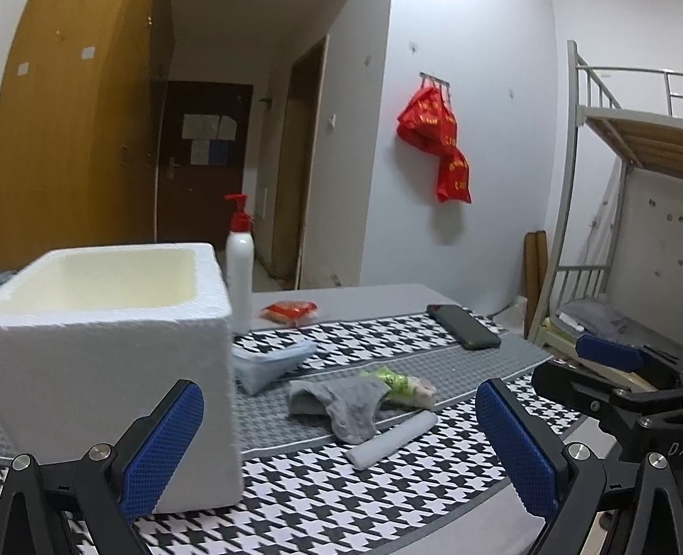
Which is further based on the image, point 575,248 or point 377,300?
point 575,248

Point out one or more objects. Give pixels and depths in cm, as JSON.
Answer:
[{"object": "pale rolled cloth", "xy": [392, 440], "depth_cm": 28.1}, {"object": "grey sock", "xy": [342, 403], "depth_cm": 30.1}, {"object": "white foam box", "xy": [112, 352], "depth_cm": 13.1}, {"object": "folded light-blue cloth", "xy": [269, 365], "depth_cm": 34.1}]

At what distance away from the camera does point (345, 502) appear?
0.711ft

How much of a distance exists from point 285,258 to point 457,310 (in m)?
2.560

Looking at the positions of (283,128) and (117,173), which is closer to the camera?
(117,173)

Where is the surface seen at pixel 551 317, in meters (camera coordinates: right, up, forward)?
(1.046, -0.191, 1.391)

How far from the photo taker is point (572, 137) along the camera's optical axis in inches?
43.49

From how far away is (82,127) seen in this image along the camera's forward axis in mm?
949

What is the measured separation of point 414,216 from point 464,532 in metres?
1.581

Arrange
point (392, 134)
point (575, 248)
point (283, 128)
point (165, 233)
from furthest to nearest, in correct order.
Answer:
point (165, 233) > point (283, 128) > point (575, 248) > point (392, 134)

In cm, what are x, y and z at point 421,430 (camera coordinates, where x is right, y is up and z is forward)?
(8.1, -15.4, 30.0)

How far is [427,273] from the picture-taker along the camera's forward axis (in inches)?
71.25

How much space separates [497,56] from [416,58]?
691 millimetres

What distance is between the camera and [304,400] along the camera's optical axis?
303 mm

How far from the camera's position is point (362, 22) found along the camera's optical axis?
1479 mm

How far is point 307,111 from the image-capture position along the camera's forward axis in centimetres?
257.9

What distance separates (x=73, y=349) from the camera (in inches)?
4.73

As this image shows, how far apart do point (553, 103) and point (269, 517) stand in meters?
2.868
